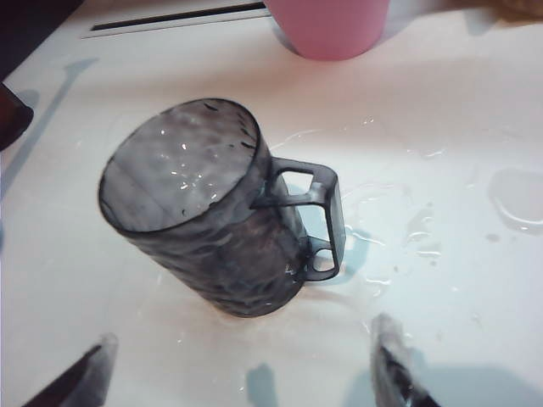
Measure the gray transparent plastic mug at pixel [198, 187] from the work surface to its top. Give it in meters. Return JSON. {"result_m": 0.096}
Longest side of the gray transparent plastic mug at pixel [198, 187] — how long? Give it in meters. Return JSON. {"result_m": 0.125}
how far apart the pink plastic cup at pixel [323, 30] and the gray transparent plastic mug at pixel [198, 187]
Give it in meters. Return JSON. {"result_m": 0.177}
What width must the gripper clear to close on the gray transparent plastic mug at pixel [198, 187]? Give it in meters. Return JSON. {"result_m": 0.072}
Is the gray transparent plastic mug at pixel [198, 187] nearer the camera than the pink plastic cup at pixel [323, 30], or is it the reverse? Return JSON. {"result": "gray transparent plastic mug"}
